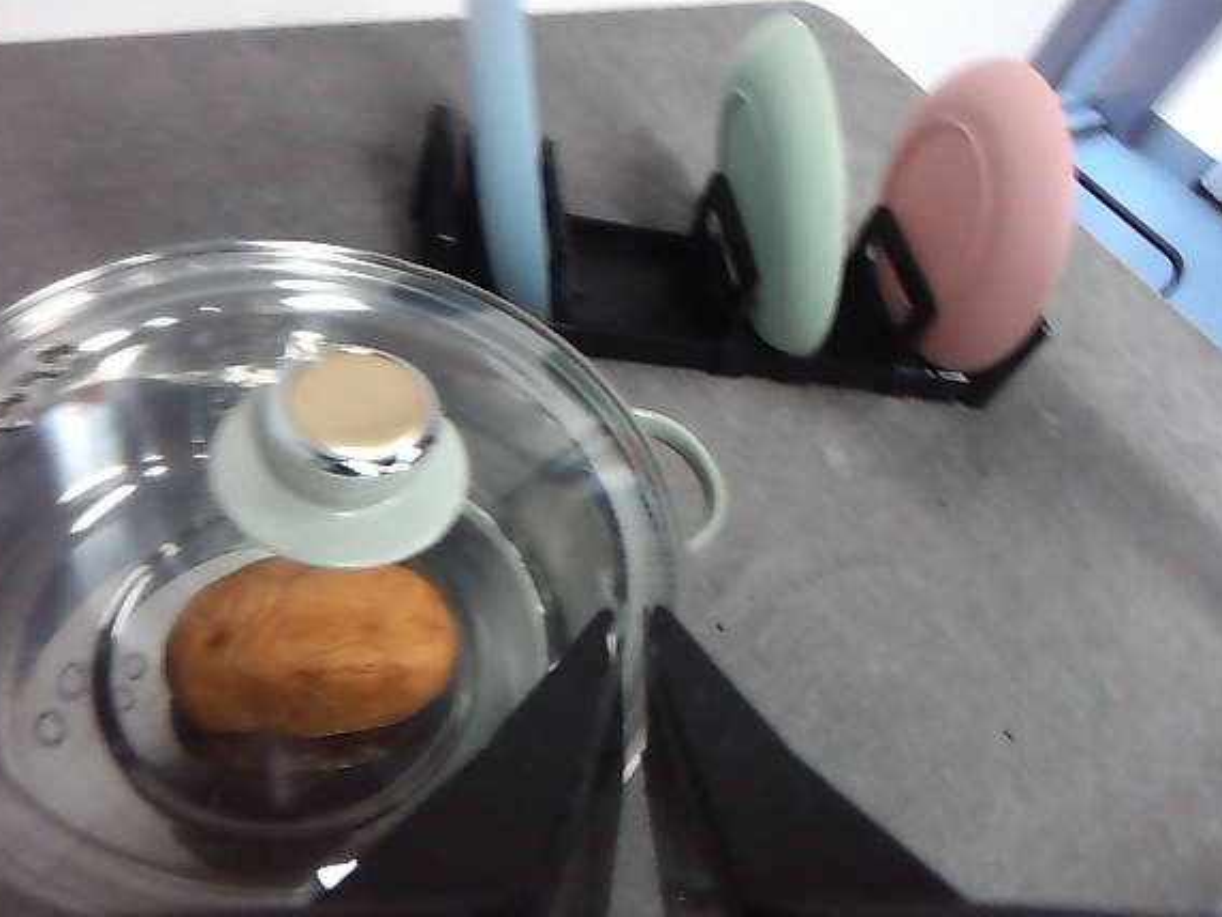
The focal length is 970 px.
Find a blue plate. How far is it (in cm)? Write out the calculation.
Location: (505, 125)
Opposite edges: (474, 134), (540, 129)
Size in pixels = sqrt((540 - 474)^2 + (134 - 129)^2) = 66 px
True size ≈ 3.1 cm
Depth = focal length * true size / size in pixels = 970 * 3.1 / 66 = 45.6 cm
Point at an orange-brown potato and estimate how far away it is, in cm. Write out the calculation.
Location: (291, 648)
Opposite edges: (169, 640), (453, 656)
Size in pixels = sqrt((453 - 169)^2 + (656 - 640)^2) = 284 px
True size ≈ 9.2 cm
Depth = focal length * true size / size in pixels = 970 * 9.2 / 284 = 31.4 cm
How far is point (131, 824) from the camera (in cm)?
32.8
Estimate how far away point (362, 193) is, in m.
0.618
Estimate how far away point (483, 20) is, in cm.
44.1
